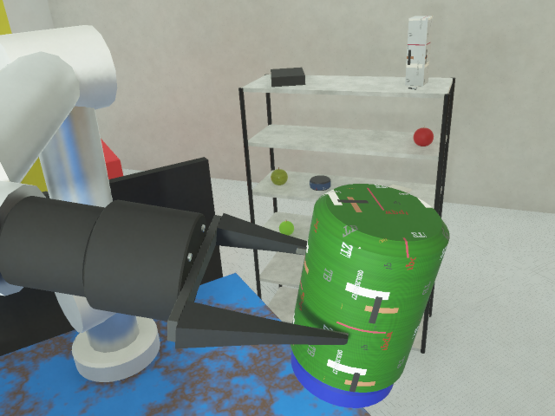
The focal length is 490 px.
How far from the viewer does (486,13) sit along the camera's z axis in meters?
2.69

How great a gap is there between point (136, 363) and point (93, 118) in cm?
35.3

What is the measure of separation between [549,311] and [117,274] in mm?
2360

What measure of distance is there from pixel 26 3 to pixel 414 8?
273.9 cm

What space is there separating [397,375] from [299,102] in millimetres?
3124

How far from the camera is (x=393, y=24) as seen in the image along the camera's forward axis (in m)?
2.89

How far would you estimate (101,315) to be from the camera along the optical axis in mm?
661

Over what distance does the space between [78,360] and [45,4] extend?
12.422 ft

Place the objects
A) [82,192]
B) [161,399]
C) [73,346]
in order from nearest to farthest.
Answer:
[82,192] → [161,399] → [73,346]

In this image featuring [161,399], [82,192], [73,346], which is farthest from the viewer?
[73,346]

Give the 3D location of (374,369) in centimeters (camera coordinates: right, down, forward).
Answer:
(5.7, 9.6, 29.0)

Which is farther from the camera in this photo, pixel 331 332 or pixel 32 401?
pixel 32 401

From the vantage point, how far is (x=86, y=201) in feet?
1.96

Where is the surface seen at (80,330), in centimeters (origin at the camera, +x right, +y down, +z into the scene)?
(-26.9, 16.7, 66.7)

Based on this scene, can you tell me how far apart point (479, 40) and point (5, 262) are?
9.706 feet

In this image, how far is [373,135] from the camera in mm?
1881

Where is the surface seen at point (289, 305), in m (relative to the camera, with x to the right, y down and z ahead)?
(0.056, 0.462, 2.320)

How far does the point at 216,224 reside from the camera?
0.35m

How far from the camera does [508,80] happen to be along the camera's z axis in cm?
279.3

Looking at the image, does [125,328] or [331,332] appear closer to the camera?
[331,332]

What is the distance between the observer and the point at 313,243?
0.28 metres

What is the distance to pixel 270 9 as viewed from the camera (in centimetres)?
312.3

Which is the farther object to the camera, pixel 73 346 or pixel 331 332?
pixel 73 346
